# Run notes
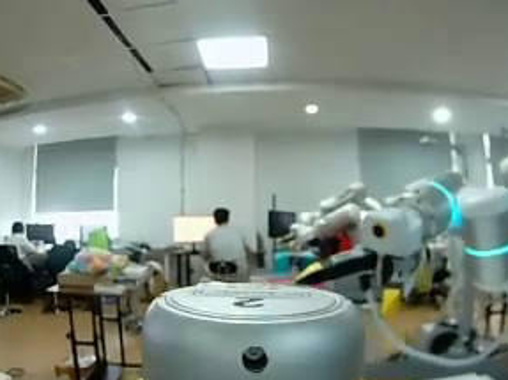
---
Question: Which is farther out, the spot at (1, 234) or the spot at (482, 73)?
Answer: Of the spot at (1, 234) and the spot at (482, 73), the camera is farther from the spot at (1, 234).

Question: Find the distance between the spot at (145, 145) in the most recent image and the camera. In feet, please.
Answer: Along the camera's viewing axis, the spot at (145, 145) in the most recent image is 16.2 feet out.

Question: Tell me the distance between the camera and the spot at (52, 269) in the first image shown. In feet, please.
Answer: From the lens, the spot at (52, 269) in the first image shown is about 14.6 feet away.

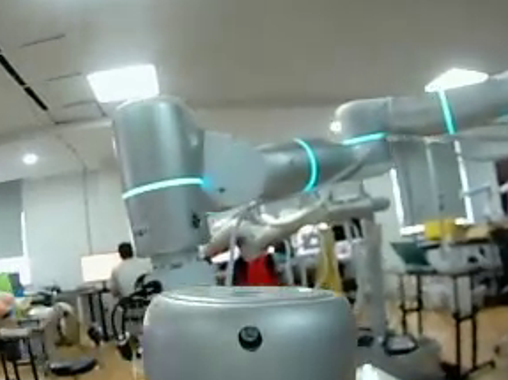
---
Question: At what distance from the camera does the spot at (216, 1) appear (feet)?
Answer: In camera coordinates, the spot at (216, 1) has a depth of 7.6 feet.

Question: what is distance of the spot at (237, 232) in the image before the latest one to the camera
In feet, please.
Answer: The spot at (237, 232) in the image before the latest one appears at a camera distance of 14.0 feet.

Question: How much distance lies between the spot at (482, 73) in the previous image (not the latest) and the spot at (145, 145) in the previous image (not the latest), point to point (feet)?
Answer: The spot at (482, 73) in the previous image (not the latest) and the spot at (145, 145) in the previous image (not the latest) sit about 14.0 feet from each other.

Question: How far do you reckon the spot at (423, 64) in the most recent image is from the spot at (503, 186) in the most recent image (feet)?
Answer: The vector from the spot at (423, 64) in the most recent image to the spot at (503, 186) in the most recent image has a length of 8.2 feet.

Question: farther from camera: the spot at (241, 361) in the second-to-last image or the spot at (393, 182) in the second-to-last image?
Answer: Of the two, the spot at (241, 361) in the second-to-last image and the spot at (393, 182) in the second-to-last image, the farther is the spot at (393, 182) in the second-to-last image.

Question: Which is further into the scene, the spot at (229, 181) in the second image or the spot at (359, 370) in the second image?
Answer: Between the spot at (229, 181) in the second image and the spot at (359, 370) in the second image, the one lying at greater depth is the spot at (359, 370) in the second image.

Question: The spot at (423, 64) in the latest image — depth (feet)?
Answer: The distance from the camera to the spot at (423, 64) in the latest image is 11.6 feet.

